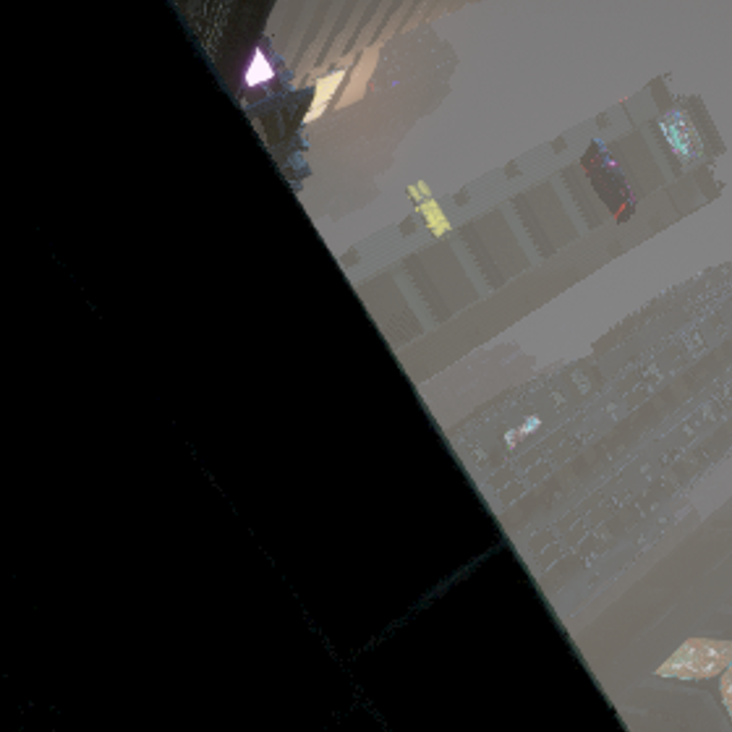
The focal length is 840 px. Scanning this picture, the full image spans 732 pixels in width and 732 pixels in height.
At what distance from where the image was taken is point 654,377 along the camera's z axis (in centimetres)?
7097

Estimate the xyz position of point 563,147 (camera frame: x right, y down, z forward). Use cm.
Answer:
(1872, -1921, 8025)

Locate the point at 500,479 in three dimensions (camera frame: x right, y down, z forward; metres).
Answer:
(10.73, 8.97, 63.72)

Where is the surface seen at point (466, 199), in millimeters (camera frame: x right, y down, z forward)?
(9280, -13486, 75390)

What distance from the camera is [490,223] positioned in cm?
7214

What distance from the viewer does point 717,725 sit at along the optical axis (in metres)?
65.8

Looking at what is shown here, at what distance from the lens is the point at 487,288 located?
70.6 meters

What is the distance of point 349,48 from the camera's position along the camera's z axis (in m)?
81.2

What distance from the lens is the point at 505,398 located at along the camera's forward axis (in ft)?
244

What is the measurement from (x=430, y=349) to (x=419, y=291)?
4965mm

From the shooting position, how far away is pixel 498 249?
7179 centimetres

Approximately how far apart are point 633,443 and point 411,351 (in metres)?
20.7

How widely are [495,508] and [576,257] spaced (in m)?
27.0

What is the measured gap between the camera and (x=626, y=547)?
2660 inches

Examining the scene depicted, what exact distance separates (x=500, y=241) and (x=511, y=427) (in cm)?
1585

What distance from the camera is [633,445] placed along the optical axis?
7025 centimetres
